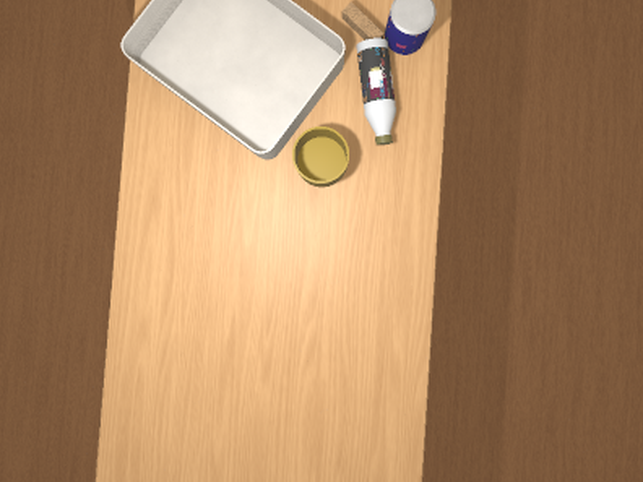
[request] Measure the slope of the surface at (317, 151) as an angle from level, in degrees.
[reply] 0
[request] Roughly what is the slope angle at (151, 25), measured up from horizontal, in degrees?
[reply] 89
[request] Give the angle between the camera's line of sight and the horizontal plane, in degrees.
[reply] 88
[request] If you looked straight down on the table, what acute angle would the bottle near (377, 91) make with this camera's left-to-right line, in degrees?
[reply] 83
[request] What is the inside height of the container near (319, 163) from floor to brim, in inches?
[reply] 3.1
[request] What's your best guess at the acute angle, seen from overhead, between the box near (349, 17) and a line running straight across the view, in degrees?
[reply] 44
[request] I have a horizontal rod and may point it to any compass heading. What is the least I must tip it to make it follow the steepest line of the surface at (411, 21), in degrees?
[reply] 1
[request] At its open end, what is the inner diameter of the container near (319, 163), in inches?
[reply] 3.4
